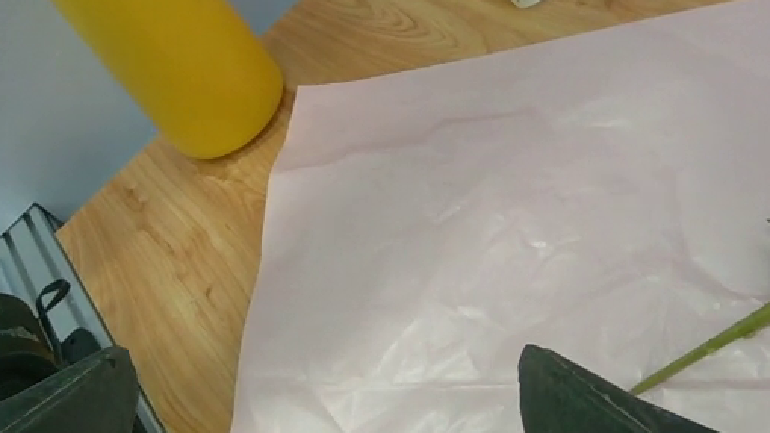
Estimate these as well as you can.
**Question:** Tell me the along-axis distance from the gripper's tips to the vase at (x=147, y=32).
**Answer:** 375 mm

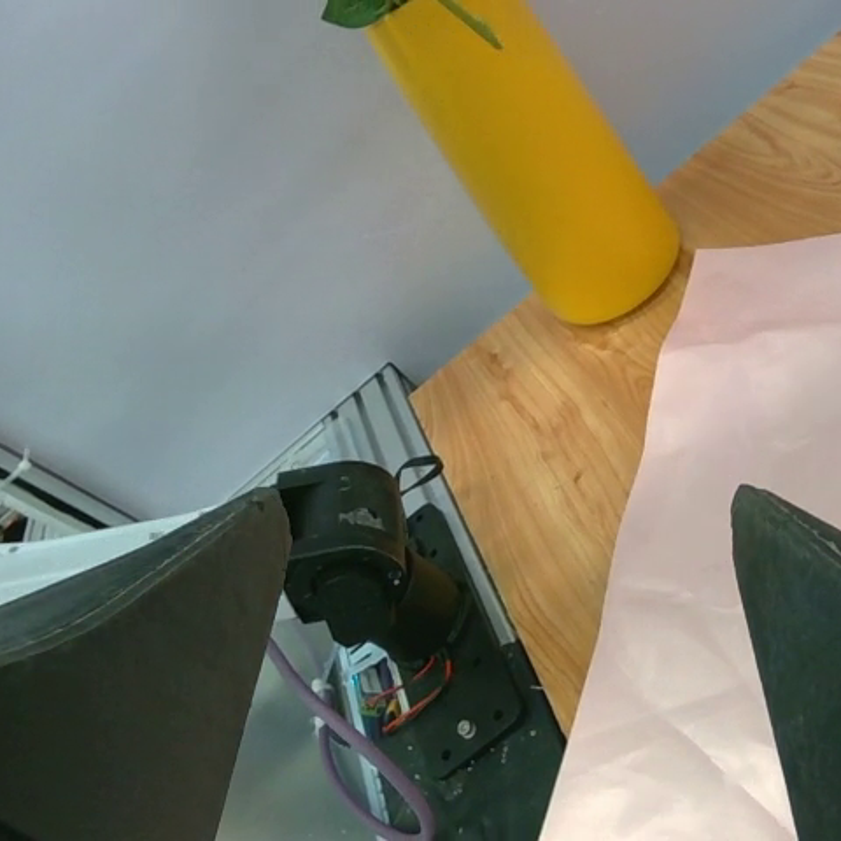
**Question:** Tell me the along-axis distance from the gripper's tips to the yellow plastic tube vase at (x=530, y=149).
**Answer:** 368 mm

